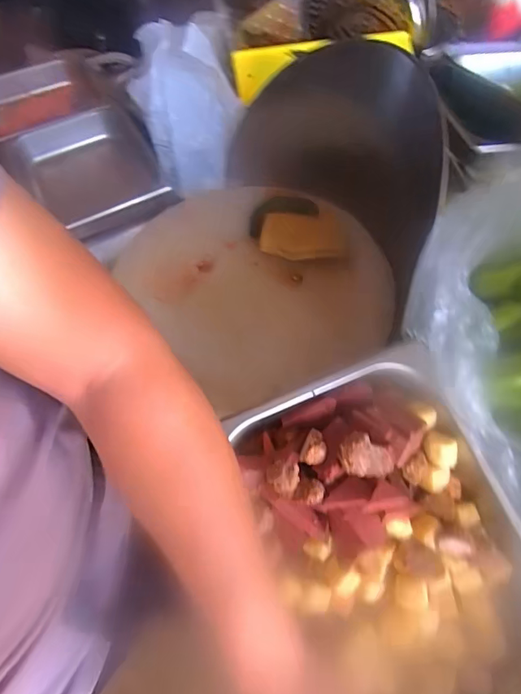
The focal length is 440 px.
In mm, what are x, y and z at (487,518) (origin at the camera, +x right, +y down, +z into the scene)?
(224, 162, 438)

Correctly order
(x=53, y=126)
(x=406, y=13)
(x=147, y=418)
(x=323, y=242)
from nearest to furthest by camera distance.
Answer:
(x=147, y=418), (x=323, y=242), (x=406, y=13), (x=53, y=126)

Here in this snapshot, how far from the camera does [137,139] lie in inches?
37.06

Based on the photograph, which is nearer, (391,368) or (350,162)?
(391,368)

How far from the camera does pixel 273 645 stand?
32.2cm

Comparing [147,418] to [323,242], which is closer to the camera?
[147,418]

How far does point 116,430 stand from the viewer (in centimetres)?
29.9

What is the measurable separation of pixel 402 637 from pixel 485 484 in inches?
6.20

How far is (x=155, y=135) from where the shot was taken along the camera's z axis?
782 millimetres

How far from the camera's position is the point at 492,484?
429mm

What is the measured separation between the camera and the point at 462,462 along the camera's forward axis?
443mm

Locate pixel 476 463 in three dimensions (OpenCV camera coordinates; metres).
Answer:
(0.213, 0.109, 0.434)

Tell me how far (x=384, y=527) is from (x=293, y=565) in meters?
0.092

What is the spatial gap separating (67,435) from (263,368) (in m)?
0.359

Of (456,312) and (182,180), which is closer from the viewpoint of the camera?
(456,312)

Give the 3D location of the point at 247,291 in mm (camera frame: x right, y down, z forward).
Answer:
(-18, -98, 714)

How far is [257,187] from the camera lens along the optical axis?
820 mm

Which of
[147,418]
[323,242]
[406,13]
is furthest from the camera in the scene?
[406,13]

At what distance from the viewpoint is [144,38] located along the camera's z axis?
0.709 metres

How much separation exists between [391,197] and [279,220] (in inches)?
18.96

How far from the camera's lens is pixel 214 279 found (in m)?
0.738

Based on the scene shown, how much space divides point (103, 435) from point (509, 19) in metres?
1.390

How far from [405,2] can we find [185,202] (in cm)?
58.6
